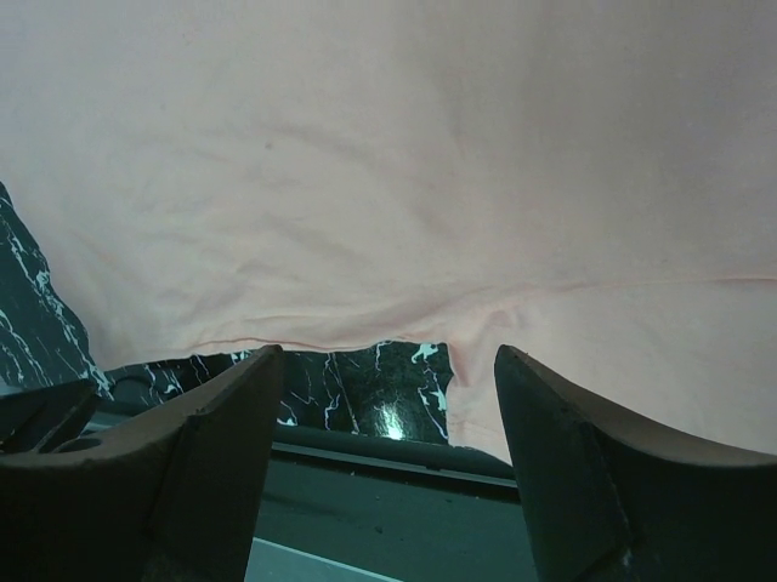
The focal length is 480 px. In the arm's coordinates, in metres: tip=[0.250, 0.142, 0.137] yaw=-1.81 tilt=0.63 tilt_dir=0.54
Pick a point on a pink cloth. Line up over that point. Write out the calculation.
Pink cloth: at (540, 176)
Going straight down, the gripper lands at: (497, 243)
Gap right in the image: about 0.018 m
Gap up in the image: about 0.036 m
Image right, in the arm's axes = (cos(yaw), sin(yaw)) = (cos(-1.81), sin(-1.81)) = (-0.237, -0.972)
Image up, in the arm's axes = (-sin(yaw), cos(yaw)) = (0.972, -0.237)
Move = gap right * image right + gap up * image up = 0.018 * (-0.237, -0.972) + 0.036 * (0.972, -0.237) = (0.031, -0.026) m
Goal = tip + move = (0.250, 0.142) + (0.031, -0.026) = (0.281, 0.116) m
Length of the move = sqrt(0.031^2 + (-0.026)^2) = 0.040 m
Lined up already (within 0.02 m)? 0.040 >= 0.02, so no
